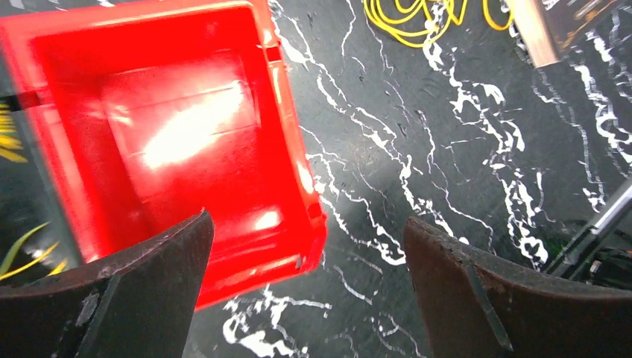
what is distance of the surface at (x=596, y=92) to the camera The surface at (x=596, y=92) sits about 33.6cm away.
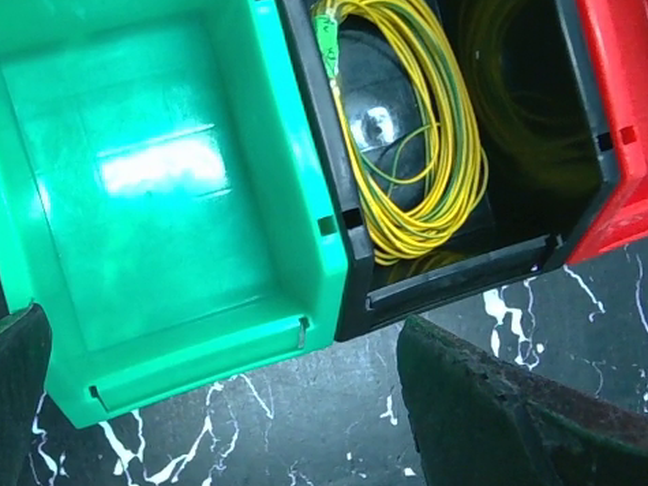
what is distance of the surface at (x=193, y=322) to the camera The surface at (x=193, y=322) sits about 27.7cm away.
